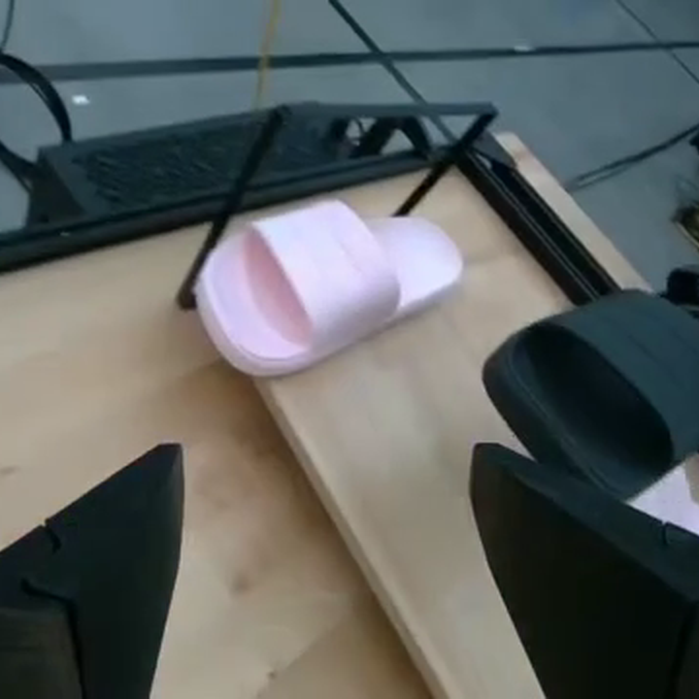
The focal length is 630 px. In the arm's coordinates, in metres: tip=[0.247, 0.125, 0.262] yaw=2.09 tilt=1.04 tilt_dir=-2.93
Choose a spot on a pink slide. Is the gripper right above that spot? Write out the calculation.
Pink slide: at (319, 274)
Spot straight below the gripper: (41, 679)
Offset right in the picture ≈ 0.101 m
Offset up in the picture ≈ 0.215 m
Picture right, in the arm's axes = (cos(yaw), sin(yaw)) = (cos(2.09), sin(2.09)) = (-0.496, 0.868)
Picture up, in the arm's axes = (-sin(yaw), cos(yaw)) = (-0.868, -0.496)
Move = offset right * picture right + offset up * picture up = 0.101 * (-0.496, 0.868) + 0.215 * (-0.868, -0.496) = (-0.237, -0.019) m
Target = tip + move = (0.247, 0.125) + (-0.237, -0.019) = (0.010, 0.106) m
Length of the move = sqrt((-0.237)^2 + (-0.019)^2) = 0.238 m
Lined up (within 0.02 m)? 0.238 >= 0.02, so no
